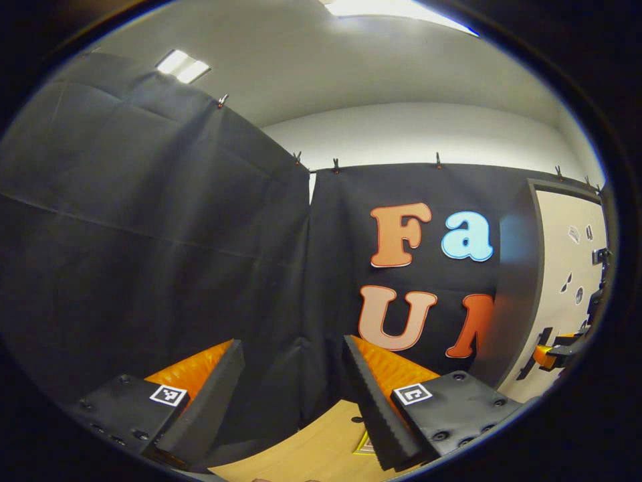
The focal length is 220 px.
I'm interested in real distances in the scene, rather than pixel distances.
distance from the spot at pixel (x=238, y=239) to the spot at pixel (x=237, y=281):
15.5 cm
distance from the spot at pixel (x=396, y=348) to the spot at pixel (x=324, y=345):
31.9 cm
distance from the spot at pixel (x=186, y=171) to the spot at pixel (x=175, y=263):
29.7 cm
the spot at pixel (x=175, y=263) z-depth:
45.8 cm
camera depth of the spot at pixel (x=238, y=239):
65.9 cm
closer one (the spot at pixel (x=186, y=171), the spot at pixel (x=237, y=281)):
The spot at pixel (x=186, y=171)
